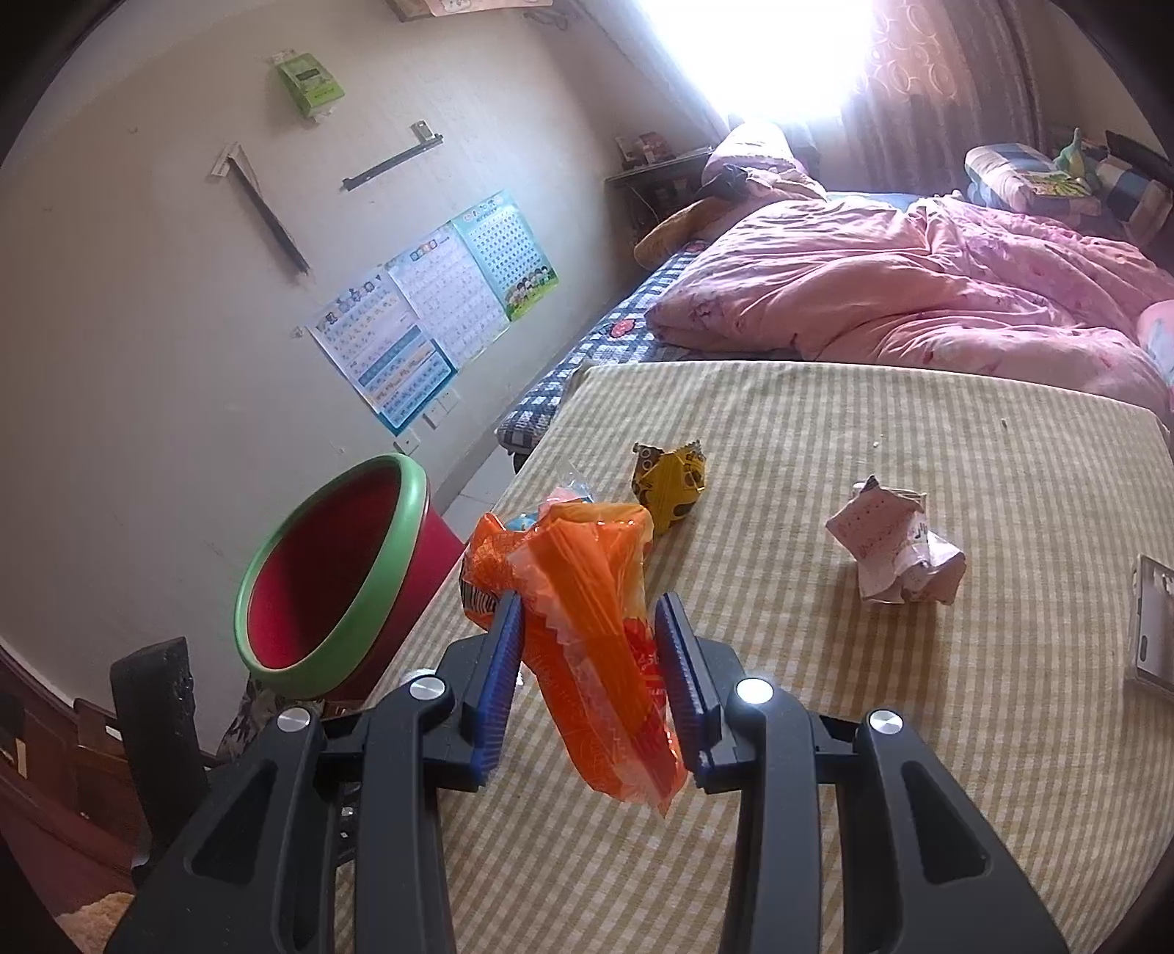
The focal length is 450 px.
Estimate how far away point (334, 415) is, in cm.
146.6
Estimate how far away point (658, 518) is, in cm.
26.8
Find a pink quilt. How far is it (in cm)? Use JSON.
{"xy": [916, 293], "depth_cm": 62.7}
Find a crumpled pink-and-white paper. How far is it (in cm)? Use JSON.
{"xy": [895, 558], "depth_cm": 17.1}
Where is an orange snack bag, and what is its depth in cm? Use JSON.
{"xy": [587, 623], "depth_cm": 11.0}
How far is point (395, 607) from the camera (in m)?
0.287
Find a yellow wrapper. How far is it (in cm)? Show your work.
Pixel: (667, 483)
Opposite edges: (668, 451), (670, 528)
Apparent size = sqrt((670 - 668)**2 + (528 - 451)**2) = 77 px
True size ~ 4.6 cm
Distance = focal length * true size / apparent size = 450 * 4.6 / 77 = 26.9 cm
